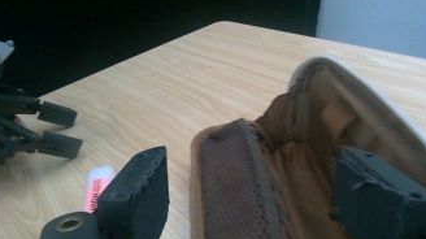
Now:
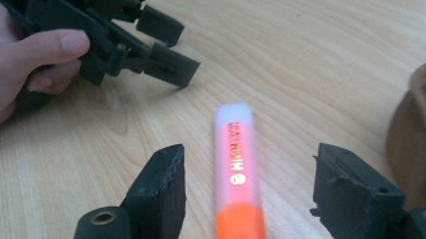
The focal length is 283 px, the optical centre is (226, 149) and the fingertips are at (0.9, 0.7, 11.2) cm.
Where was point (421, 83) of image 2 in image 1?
[197, 143]
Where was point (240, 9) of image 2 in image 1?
[126, 94]
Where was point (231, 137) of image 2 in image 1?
[94, 189]
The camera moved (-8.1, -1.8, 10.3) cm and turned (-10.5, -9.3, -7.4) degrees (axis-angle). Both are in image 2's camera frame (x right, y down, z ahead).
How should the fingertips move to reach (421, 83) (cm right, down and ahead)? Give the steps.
Same point in image 1: (197, 143)
Lens distortion: small
With the camera's turn undone = (197, 143) rotated by (10.5, 9.3, 7.4) degrees = (247, 90)
Shift in x = 247 - 421 = -174 px
Pixels from centre = 247 - 226 = 21 px
Depth = (focal length * move right - pixels from centre * move ahead) / shift = (283 * (-8.1) - 21 * 10.3) / (-174) = (-2292.3 - 216.3) / (-174) = -2508.6 / (-174) = 14.4 cm
Right of the camera = (x - centre x) * depth / focal length = (421 - 226) * 14.4 / 283 = 9.9 cm
Down from the camera = (y - centre y) * depth / focal length = (83 - 149) * 14.4 / 283 = -3.4 cm
From the fingertips = (right, down, depth) - fingertips = (9.9, -3.4, 14.4) - (0.9, 0.7, 11.2) = (9.0, -4.1, 3.2) cm
Is that point where the fingertips would close? no
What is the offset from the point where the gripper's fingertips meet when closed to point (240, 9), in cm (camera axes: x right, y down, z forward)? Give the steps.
Same point in image 1: (126, 94)
Lens distortion: small
With the camera's turn undone = (126, 94) rotated by (10.5, 9.3, 7.4) degrees = (182, 31)
Shift in x = 182 - 240 = -58 px
Pixels from centre = 182 - 226 = -44 px
Depth = (focal length * move right - pixels from centre * move ahead) / shift = (283 * (-8.1) - (-44) * 10.3) / (-58) = (-2292.3 - (-453.2)) / (-58) = -1839.1 / (-58) = 31.7 cm
Right of the camera = (x - centre x) * depth / focal length = (240 - 226) * 31.7 / 283 = 1.6 cm
Down from the camera = (y - centre y) * depth / focal length = (9 - 149) * 31.7 / 283 = -15.7 cm
From the fingertips = (right, down, depth) - fingertips = (1.6, -15.7, 31.7) - (0.9, 0.7, 11.2) = (0.7, -16.4, 20.5) cm
Is that point where the fingertips would close? no
